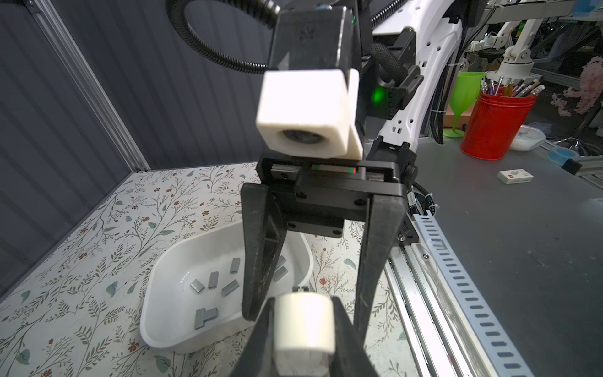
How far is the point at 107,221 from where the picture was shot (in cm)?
53.2

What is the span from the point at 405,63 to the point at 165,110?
2.296 ft

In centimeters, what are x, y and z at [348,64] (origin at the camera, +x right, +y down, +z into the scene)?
(1.8, -4.4, 7.9)

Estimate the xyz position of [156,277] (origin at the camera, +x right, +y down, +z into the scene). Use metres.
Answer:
(-0.227, 0.129, 0.330)

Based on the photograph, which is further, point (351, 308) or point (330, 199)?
point (351, 308)

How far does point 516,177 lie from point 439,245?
0.292 metres

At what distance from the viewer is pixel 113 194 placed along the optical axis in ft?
2.044

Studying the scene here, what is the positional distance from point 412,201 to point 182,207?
1.856ft

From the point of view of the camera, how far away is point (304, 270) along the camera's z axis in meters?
0.352

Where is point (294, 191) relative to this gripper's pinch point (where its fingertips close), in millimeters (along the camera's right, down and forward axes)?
(-4, -49, 50)

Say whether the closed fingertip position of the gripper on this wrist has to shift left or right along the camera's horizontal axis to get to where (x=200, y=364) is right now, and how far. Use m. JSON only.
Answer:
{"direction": "left", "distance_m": 0.139}

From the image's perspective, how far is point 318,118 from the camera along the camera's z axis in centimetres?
7.2

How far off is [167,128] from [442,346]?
84.8 cm

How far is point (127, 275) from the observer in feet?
1.345

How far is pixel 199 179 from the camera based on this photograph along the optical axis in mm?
639

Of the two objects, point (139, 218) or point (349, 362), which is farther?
point (139, 218)

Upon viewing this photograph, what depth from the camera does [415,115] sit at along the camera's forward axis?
35.4 cm

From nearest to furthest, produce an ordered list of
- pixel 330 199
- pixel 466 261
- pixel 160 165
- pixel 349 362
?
pixel 349 362
pixel 330 199
pixel 466 261
pixel 160 165

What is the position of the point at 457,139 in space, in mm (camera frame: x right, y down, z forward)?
(495, -144, 672)

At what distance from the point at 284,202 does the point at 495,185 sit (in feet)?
1.902

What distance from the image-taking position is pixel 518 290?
32.8 cm

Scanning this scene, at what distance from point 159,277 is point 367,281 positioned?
13.89 inches

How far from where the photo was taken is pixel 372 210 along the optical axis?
0.125 metres

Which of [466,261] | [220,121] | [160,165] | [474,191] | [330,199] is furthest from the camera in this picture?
[160,165]

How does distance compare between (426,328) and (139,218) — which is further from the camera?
(139,218)

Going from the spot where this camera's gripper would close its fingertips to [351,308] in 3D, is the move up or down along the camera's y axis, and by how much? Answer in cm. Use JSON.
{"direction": "down", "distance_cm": 12.3}

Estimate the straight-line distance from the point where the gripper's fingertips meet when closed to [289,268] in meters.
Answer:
0.306
